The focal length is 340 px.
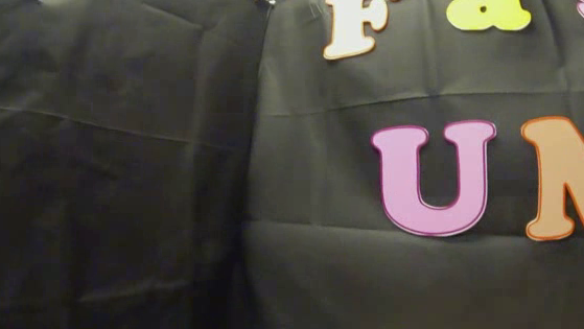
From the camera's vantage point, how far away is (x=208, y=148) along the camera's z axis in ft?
2.91

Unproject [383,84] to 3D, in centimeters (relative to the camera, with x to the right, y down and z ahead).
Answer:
(24.0, -24.8, 83.7)

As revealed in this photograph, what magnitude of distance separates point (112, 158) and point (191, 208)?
0.871ft

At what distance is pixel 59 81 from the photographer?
51.8cm

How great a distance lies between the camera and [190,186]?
82.0 centimetres

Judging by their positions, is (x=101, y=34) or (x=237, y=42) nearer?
(x=101, y=34)

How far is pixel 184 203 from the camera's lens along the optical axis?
797 mm

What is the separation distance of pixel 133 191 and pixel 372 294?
62.7 centimetres

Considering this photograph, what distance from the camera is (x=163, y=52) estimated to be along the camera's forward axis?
29.80 inches

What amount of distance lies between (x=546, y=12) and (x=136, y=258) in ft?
3.92

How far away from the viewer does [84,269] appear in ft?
1.75

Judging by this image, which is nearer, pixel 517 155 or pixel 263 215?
pixel 517 155

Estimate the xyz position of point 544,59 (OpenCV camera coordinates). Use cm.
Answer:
(57.8, -30.2, 57.4)

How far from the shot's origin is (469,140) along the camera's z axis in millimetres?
672

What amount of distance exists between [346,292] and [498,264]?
391 mm

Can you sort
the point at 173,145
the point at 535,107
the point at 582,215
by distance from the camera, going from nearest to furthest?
the point at 582,215 < the point at 535,107 < the point at 173,145

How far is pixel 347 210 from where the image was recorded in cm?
83.6

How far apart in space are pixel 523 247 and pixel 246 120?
874 millimetres

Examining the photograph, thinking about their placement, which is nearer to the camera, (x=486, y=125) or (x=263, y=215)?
(x=486, y=125)

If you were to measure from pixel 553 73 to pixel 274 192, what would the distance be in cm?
84.8

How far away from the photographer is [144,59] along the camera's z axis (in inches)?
27.93

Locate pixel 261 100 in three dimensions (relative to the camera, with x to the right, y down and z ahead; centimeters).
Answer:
(-10.5, -24.6, 110.7)

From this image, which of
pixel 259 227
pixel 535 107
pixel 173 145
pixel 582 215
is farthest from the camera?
pixel 259 227
